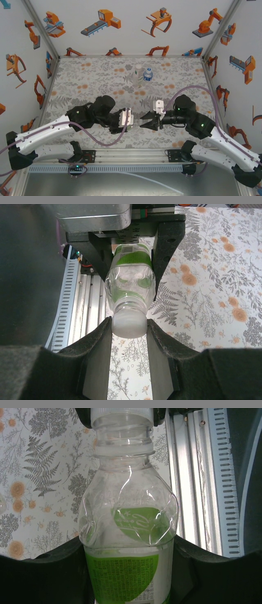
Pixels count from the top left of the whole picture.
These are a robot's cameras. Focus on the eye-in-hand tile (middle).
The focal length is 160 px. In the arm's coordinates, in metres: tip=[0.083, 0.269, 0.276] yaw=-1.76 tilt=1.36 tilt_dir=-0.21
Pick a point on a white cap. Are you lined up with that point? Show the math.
White cap: pixel (129, 325)
Going straight down, the gripper lands at: (129, 322)
Gap right in the picture ≈ -0.001 m
Gap up in the picture ≈ -0.008 m
Picture right, in the arm's axes = (cos(yaw), sin(yaw)) = (cos(-1.76), sin(-1.76)) = (-0.188, -0.982)
Picture up, in the arm's axes = (-sin(yaw), cos(yaw)) = (0.982, -0.188)
Move = gap right × picture right + gap up × picture up = -0.001 × (-0.188, -0.982) + (-0.008) × (0.982, -0.188) = (-0.008, 0.002) m
Target = tip + move = (0.083, 0.269) + (-0.008, 0.002) = (0.075, 0.271) m
Distance to move = √((-0.008)² + 0.002²) = 0.008 m
Lined up (within 0.02 m)? 0.008 < 0.02, so yes
